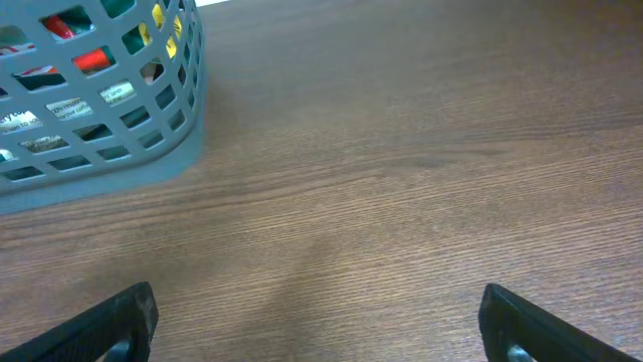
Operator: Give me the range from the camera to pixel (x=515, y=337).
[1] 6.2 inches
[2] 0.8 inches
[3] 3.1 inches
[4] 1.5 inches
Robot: [3] 3.1 inches
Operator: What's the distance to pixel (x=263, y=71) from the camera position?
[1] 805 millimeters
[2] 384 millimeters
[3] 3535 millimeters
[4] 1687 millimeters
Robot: [2] 384 millimeters
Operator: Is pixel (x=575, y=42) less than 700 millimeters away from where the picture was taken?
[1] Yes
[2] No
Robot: [1] Yes
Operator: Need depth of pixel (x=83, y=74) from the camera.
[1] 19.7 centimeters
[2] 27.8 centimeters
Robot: [1] 19.7 centimeters
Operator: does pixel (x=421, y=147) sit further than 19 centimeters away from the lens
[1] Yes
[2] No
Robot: [1] Yes
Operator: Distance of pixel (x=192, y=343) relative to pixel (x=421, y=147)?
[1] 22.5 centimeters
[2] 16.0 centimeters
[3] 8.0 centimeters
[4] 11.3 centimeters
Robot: [1] 22.5 centimeters
